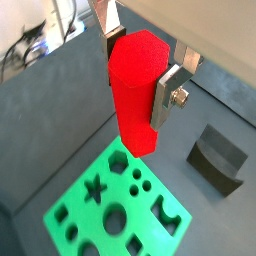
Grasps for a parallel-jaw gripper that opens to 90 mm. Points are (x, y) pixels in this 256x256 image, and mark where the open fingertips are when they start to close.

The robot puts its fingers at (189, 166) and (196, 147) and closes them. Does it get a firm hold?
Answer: No

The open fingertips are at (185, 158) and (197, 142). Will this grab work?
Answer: No

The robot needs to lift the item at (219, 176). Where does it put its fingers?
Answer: [[201, 177], [209, 155]]

